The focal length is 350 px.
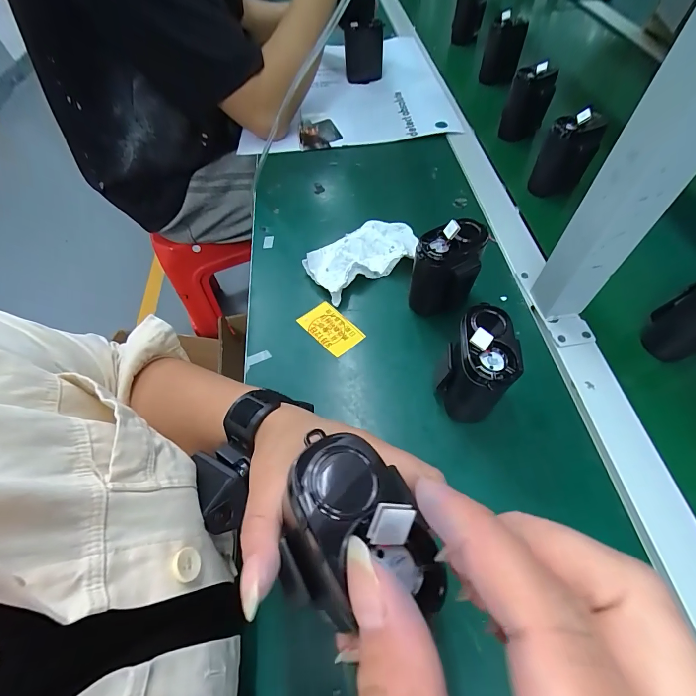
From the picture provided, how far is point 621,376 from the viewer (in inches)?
15.31

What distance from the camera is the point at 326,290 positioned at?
38.9 cm

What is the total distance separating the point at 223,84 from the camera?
509 mm

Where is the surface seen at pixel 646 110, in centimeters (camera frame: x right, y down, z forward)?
(18.2, -14.4, 21.5)

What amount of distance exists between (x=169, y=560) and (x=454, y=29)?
97.3 centimetres

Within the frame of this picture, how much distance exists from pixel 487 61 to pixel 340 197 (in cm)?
39.0

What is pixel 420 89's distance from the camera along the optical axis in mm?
689

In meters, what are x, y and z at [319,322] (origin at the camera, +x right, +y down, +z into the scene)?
(-0.030, -0.027, 0.373)

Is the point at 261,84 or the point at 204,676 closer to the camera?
the point at 204,676

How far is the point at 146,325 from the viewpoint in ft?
1.035

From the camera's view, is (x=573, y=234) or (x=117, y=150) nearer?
(x=573, y=234)

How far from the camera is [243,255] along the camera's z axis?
0.895 metres

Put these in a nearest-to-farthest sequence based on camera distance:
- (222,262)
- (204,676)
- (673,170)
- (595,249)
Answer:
(204,676), (673,170), (595,249), (222,262)

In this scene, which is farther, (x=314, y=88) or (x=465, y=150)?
(x=314, y=88)

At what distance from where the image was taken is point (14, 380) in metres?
0.184

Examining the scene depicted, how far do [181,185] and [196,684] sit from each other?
723mm

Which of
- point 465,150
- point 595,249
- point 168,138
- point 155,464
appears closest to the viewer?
point 155,464

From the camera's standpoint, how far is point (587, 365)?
1.077 ft

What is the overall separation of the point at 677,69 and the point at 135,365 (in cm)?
40.6

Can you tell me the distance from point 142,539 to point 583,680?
0.582 ft

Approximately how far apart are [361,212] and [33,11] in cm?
52.9

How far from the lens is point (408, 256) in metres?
0.393

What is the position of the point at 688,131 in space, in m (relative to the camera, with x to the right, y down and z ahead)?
(0.197, -0.125, 0.205)
